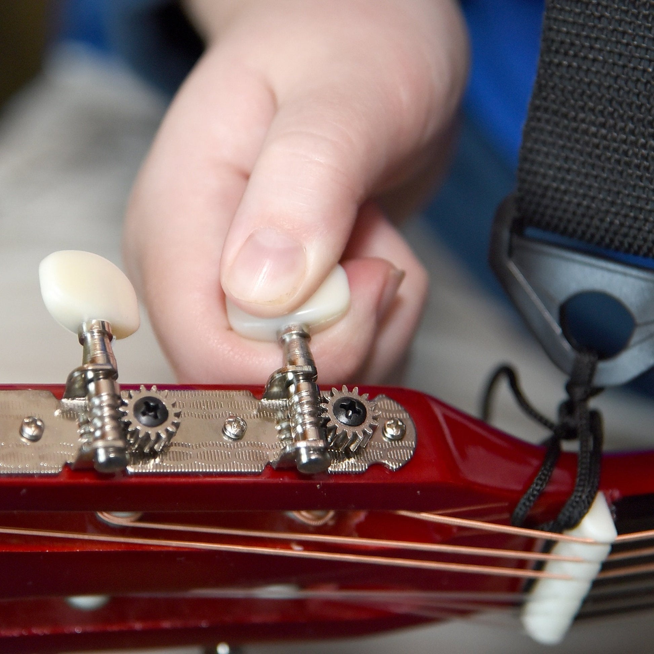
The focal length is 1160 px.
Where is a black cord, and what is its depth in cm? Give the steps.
Pixel: (561, 431)
Edges: (566, 528), (578, 352)
Span in the image = √((578 - 566)² + (528 - 352)²) = 176 px
Actual span ≈ 3.3 cm
Distance from the camera = focal length × actual span / span in the image = 1160 × 3.3 / 176 = 21.8 cm
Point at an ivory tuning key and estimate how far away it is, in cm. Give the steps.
Pixel: (95, 328)
Edges: (80, 252), (111, 472)
Span in the image = √((111 - 80)² + (472 - 252)²) = 222 px
Actual span ≈ 3.6 cm
Distance from the camera = focal length × actual span / span in the image = 1160 × 3.6 / 222 = 18.8 cm
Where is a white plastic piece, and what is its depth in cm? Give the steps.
Pixel: (573, 592)
Edges: (535, 639), (605, 499)
Span in the image = √((605 - 535)² + (639 - 499)²) = 157 px
Actual span ≈ 3.1 cm
Distance from the camera = focal length × actual span / span in the image = 1160 × 3.1 / 157 = 22.9 cm
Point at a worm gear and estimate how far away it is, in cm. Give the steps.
Pixel: (349, 419)
Edges: (346, 386), (352, 454)
Span in the image = √((352 - 346)² + (454 - 386)²) = 68 px
Actual span ≈ 1.1 cm
Distance from the camera = focal length × actual span / span in the image = 1160 × 1.1 / 68 = 18.8 cm
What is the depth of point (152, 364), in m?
0.294
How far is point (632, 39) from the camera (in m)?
0.226
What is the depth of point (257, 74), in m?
0.246
